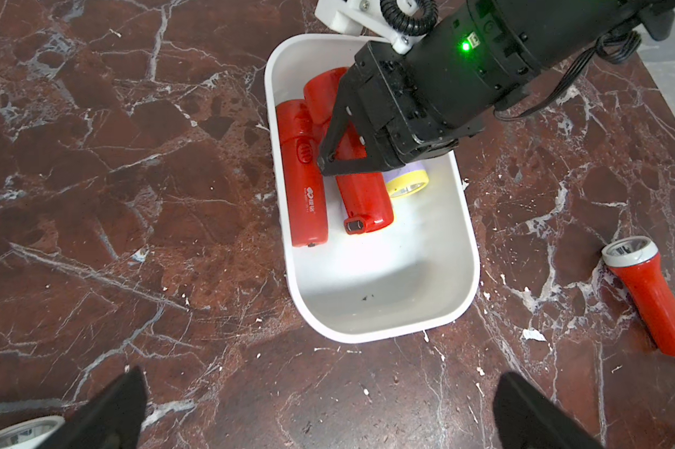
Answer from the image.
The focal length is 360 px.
If the gripper moved left, as seen from its wrist camera, would that carry it toward the red flashlight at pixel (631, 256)?
Answer:
no
As the camera sees it, are both 'the gripper isn't right of the red flashlight' and 'the red flashlight isn't left of the gripper' true?
Answer:
yes
